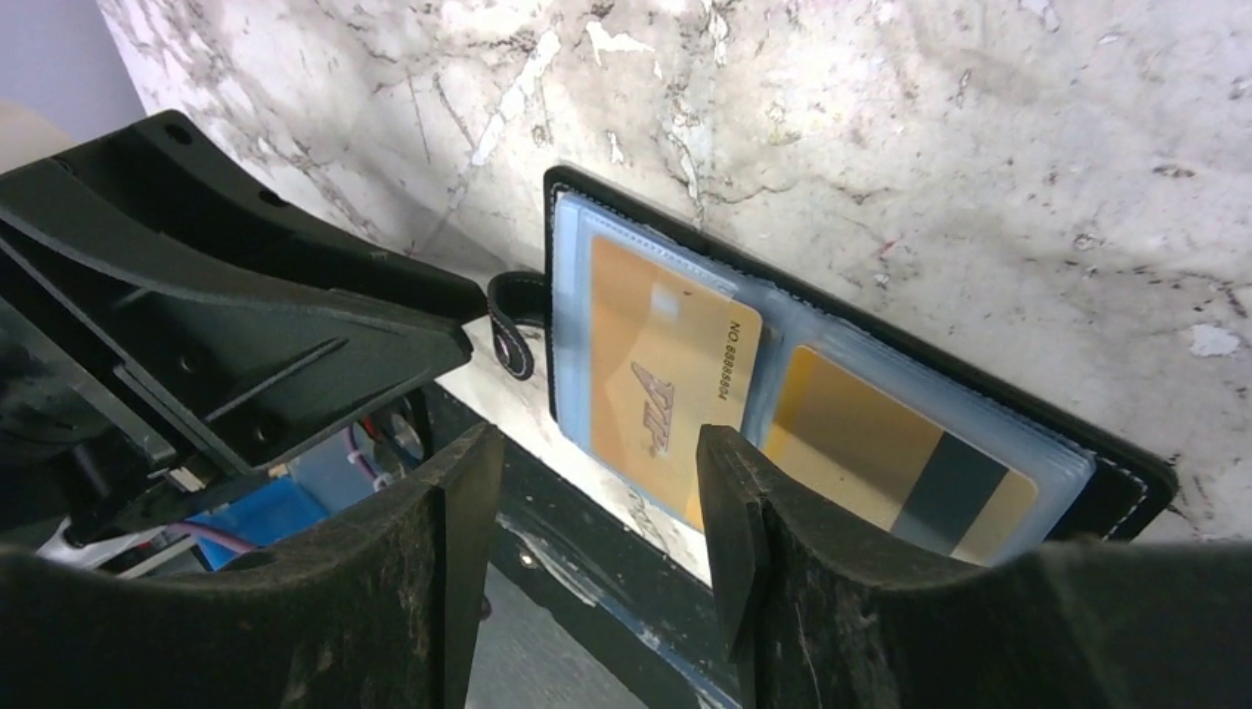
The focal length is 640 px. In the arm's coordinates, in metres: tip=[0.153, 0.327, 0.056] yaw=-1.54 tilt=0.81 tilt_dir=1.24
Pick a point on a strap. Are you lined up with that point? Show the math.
Strap: pixel (518, 296)
Where the gripper would land, going straight down: (699, 371)
Offset right in the picture ~ -0.073 m
Offset up in the picture ~ -0.006 m (as if seen from straight overhead; perspective puts the point's pixel above the landing spot)
Picture right, in the arm's axes = (cos(yaw), sin(yaw)) = (cos(-1.54), sin(-1.54)) = (0.031, -1.000)
Picture up, in the arm's axes = (-sin(yaw), cos(yaw)) = (1.000, 0.031)
Move = offset right * picture right + offset up * picture up = -0.073 * (0.031, -1.000) + (-0.006) * (1.000, 0.031) = (-0.008, 0.073) m
New position = tip + move = (0.153, 0.327) + (-0.008, 0.073) = (0.145, 0.400) m
Distance to move = sqrt((-0.008)**2 + 0.073**2) = 0.073 m
Lined up (within 0.02 m)? 0.073 >= 0.02, so no
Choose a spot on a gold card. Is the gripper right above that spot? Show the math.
Gold card: pixel (675, 336)
Where the gripper would land, going straight down: (699, 371)
Offset right in the picture ~ -0.008 m
Offset up in the picture ~ 0.007 m
Picture right, in the arm's axes = (cos(yaw), sin(yaw)) = (cos(-1.54), sin(-1.54)) = (0.031, -1.000)
Picture up, in the arm's axes = (-sin(yaw), cos(yaw)) = (1.000, 0.031)
Move = offset right * picture right + offset up * picture up = -0.008 * (0.031, -1.000) + 0.007 * (1.000, 0.031) = (0.007, 0.008) m
New position = tip + move = (0.153, 0.327) + (0.007, 0.008) = (0.160, 0.335) m
Distance to move = sqrt(0.007**2 + 0.008**2) = 0.011 m
Lined up (within 0.02 m)? 0.011 < 0.02, so yes
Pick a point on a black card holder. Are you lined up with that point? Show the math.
Black card holder: pixel (1133, 486)
Where the gripper would land, going straight down: (699, 371)
Offset right in the picture ~ 0.092 m
Offset up in the picture ~ 0.018 m (as if seen from straight overhead; perspective puts the point's pixel below the landing spot)
Picture right, in the arm's axes = (cos(yaw), sin(yaw)) = (cos(-1.54), sin(-1.54)) = (0.031, -1.000)
Picture up, in the arm's axes = (-sin(yaw), cos(yaw)) = (1.000, 0.031)
Move = offset right * picture right + offset up * picture up = 0.092 * (0.031, -1.000) + 0.018 * (1.000, 0.031) = (0.021, -0.091) m
New position = tip + move = (0.153, 0.327) + (0.021, -0.091) = (0.174, 0.236) m
Distance to move = sqrt(0.021**2 + (-0.091)**2) = 0.093 m
Lined up (within 0.02 m)? 0.093 >= 0.02, so no
